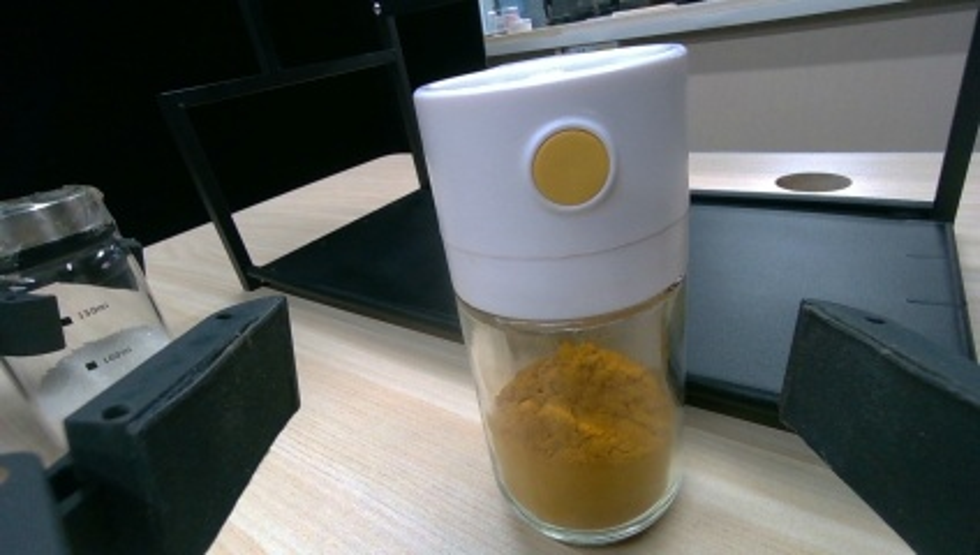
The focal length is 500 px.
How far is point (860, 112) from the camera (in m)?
1.335
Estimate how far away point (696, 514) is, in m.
0.164
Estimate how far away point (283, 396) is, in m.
0.088
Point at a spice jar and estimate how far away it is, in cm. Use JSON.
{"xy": [555, 132], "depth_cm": 9.9}
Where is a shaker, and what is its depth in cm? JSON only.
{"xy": [84, 329], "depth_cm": 22.4}
